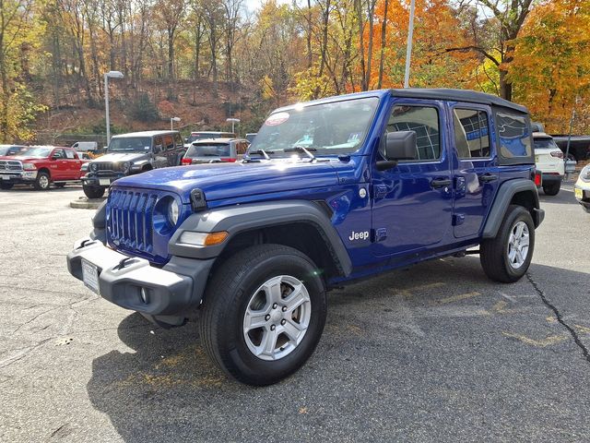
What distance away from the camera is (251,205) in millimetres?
2691

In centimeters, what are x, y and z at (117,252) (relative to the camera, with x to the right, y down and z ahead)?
(-124, 22, 304)

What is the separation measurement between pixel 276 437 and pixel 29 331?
2.41 m

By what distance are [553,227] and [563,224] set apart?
45 centimetres

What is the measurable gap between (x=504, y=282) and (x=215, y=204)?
11.9 ft

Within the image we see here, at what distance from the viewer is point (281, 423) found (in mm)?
2369

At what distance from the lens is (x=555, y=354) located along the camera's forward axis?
124 inches

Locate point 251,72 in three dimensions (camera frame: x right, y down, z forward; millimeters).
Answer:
(-5248, -17843, 52375)

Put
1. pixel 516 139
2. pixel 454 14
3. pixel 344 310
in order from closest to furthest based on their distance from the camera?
pixel 344 310 → pixel 516 139 → pixel 454 14

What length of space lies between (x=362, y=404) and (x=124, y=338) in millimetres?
1940

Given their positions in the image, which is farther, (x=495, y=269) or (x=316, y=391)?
(x=495, y=269)

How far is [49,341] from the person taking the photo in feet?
11.0

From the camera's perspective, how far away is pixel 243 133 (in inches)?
1870

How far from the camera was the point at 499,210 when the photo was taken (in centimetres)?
438

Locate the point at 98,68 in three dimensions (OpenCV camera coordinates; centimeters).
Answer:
(-2187, -1695, 4856)

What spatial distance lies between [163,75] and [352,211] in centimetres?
5783

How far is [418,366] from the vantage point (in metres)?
2.97

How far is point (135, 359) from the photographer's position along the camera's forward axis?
3.08 m

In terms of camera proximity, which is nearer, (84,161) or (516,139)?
(516,139)

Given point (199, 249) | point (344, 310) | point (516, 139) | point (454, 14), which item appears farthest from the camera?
point (454, 14)

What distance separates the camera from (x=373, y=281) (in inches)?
195

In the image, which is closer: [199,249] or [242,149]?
[199,249]

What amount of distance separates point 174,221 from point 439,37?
58.0 feet
